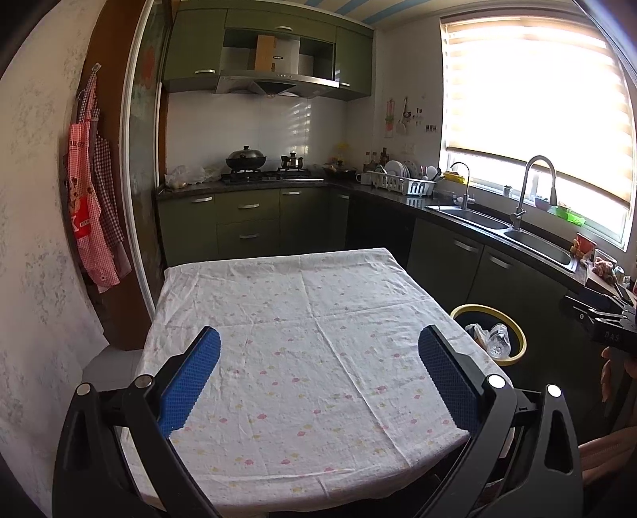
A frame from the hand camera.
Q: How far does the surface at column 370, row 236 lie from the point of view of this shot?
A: Roughly 1.47 m.
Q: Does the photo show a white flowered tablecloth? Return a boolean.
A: True
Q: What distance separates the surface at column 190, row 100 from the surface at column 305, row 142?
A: Roughly 1.13 m.
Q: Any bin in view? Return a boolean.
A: True
